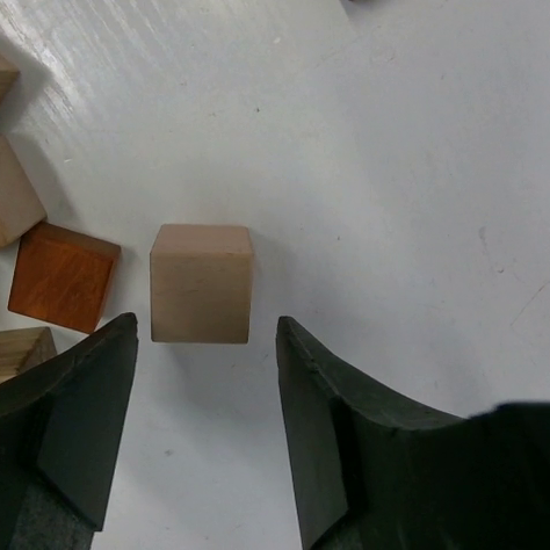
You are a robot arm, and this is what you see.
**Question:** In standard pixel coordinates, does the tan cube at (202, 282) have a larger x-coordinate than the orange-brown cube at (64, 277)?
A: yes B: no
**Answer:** A

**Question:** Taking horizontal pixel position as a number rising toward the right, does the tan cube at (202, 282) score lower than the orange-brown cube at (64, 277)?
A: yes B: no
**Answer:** B

